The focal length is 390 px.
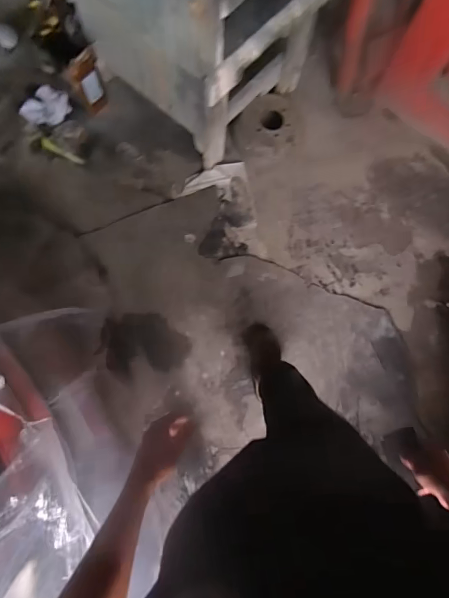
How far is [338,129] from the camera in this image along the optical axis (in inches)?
61.86

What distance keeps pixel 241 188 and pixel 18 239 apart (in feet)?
2.803

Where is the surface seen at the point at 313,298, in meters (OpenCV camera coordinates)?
(0.326, -0.003, 1.420)

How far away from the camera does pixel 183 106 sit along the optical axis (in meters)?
1.288

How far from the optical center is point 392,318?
1.464 metres

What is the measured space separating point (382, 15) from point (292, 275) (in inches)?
39.38

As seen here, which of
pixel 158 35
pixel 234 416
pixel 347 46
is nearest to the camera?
pixel 158 35

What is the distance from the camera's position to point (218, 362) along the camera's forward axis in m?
1.399

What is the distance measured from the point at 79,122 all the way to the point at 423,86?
133.4cm

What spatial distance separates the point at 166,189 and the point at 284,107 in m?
0.564

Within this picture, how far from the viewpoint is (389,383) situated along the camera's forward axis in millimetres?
1385

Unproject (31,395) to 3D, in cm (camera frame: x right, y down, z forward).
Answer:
(-37.0, 18.5, 74.2)

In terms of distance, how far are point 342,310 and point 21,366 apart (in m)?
1.068

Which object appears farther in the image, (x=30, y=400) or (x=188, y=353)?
(x=188, y=353)

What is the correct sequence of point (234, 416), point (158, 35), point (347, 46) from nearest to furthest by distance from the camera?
point (158, 35) < point (234, 416) < point (347, 46)

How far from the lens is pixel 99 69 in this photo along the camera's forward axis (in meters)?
1.462

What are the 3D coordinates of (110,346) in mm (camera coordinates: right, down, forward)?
(-404, 169, 1370)

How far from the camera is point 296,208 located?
5.061 ft

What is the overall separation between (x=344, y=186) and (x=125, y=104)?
946 mm

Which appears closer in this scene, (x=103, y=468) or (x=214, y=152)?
(x=103, y=468)

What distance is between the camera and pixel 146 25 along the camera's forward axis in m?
1.136

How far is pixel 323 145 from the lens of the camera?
160.1 centimetres

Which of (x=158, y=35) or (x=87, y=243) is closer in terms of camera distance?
(x=158, y=35)
